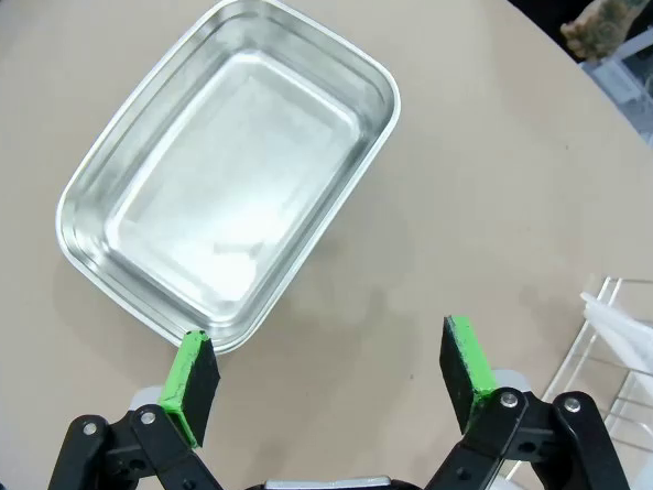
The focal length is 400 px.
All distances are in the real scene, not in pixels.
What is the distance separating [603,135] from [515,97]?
107mm

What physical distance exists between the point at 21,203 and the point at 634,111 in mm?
2012

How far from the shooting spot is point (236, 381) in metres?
0.239

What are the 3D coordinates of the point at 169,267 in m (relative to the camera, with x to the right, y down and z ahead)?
(-0.098, 0.014, 0.238)

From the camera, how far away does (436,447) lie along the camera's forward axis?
25.5 centimetres

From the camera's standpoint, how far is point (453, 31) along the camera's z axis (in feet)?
0.928

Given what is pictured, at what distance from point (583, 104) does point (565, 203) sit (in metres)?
0.104

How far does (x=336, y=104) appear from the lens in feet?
0.863

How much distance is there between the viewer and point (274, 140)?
25.4cm

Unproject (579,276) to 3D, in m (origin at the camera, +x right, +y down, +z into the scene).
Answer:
(0.208, 0.026, 0.284)

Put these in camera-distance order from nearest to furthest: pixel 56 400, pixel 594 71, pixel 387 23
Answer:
pixel 56 400 → pixel 387 23 → pixel 594 71

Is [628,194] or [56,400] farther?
[628,194]

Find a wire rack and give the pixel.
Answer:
(617,401)

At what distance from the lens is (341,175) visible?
0.840 feet

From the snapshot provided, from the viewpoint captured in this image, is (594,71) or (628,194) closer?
(628,194)

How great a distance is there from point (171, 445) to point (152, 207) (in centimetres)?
18.8

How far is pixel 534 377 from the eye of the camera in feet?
0.887

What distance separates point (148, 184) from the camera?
0.240m
